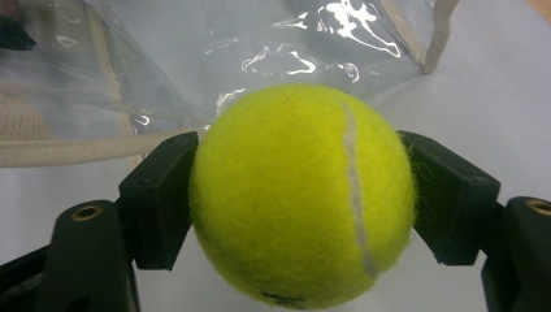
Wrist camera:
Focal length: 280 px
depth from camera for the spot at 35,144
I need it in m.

0.099

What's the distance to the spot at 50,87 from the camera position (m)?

0.244

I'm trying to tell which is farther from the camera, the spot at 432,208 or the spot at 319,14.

spot at 319,14

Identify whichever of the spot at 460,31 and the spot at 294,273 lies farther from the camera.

spot at 460,31

